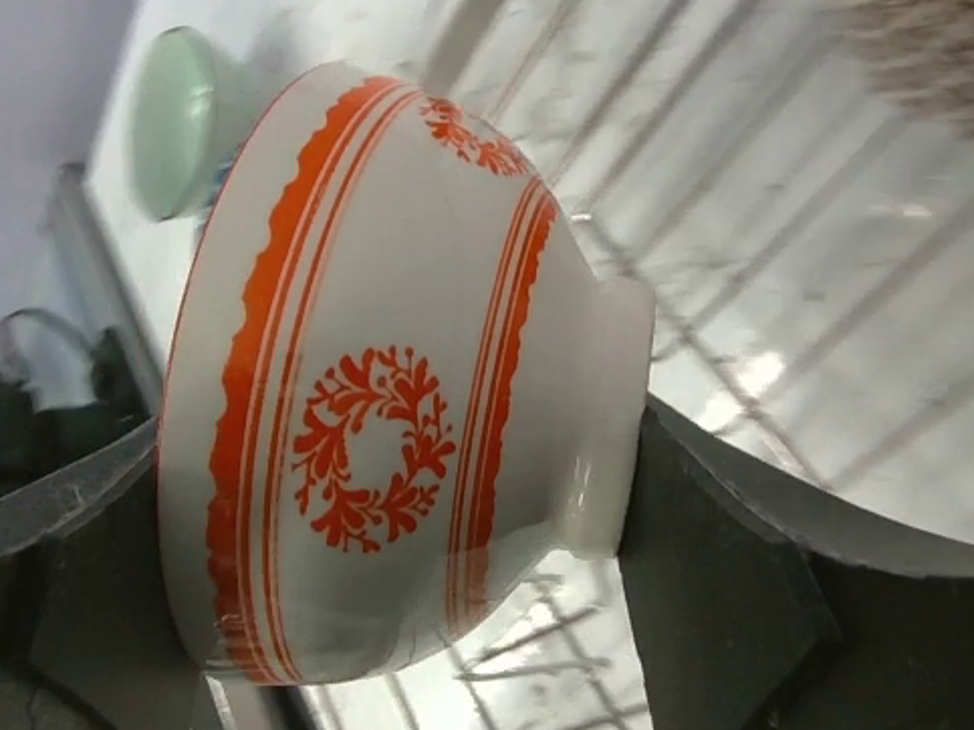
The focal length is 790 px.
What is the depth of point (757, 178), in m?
0.26
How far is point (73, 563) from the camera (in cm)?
7.6
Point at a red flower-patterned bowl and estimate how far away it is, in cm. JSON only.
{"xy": [406, 374], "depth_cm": 9.7}
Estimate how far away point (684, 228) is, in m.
0.28
